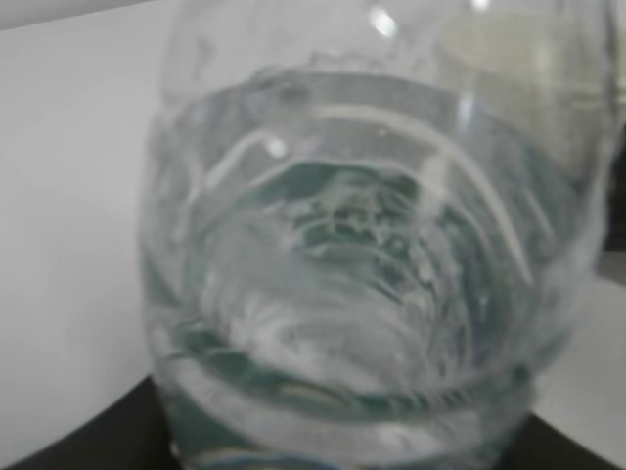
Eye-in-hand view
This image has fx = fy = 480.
From the viewpoint of this shot, is the point at (x=159, y=445) under 0.05 metres away? Answer yes or no. no
So which is further, the point at (x=615, y=352) or the point at (x=65, y=440)? Of the point at (x=615, y=352) and the point at (x=65, y=440), the more distant from the viewpoint is the point at (x=615, y=352).
Tell me the distance from the camera to the point at (x=26, y=278). The distance between the lens and the point at (x=26, y=278) is 0.19 metres.
Taking depth into account, what's the distance between the point at (x=24, y=24) and the point at (x=133, y=418)? The point at (x=24, y=24) and the point at (x=133, y=418) sit about 0.40 metres from each other.
Compute the depth of the point at (x=135, y=401) in camera coordinates. The camera's distance to the point at (x=135, y=401) comes out to 0.08 metres.
How far off is the point at (x=135, y=401) from the point at (x=26, y=278)? A string stretched from the point at (x=26, y=278) to the point at (x=135, y=401) would measure 0.14 metres.
Camera distance of the point at (x=133, y=418)? The camera is separated from the point at (x=133, y=418) by 0.08 metres.
Give me the range from the camera to the point at (x=24, y=24). The point at (x=24, y=24) is at a depth of 0.38 metres.
